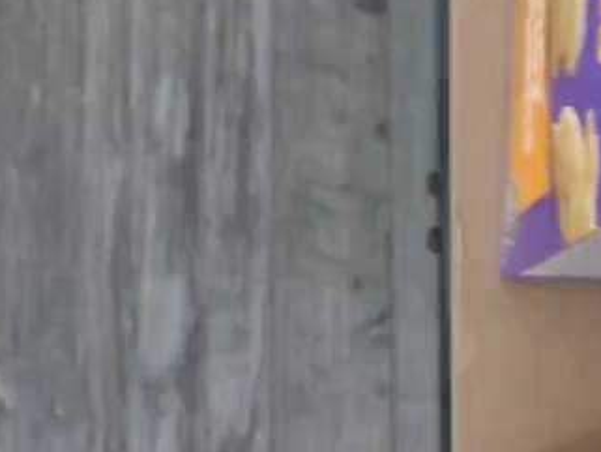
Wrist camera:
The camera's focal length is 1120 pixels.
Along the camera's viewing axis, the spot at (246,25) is 458 mm out.
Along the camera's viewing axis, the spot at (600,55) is 246 mm out.
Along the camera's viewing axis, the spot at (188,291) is 444 mm out.
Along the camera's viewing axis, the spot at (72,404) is 438 mm out.
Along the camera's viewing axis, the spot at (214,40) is 458 mm out.
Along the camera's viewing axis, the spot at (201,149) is 452 mm out.
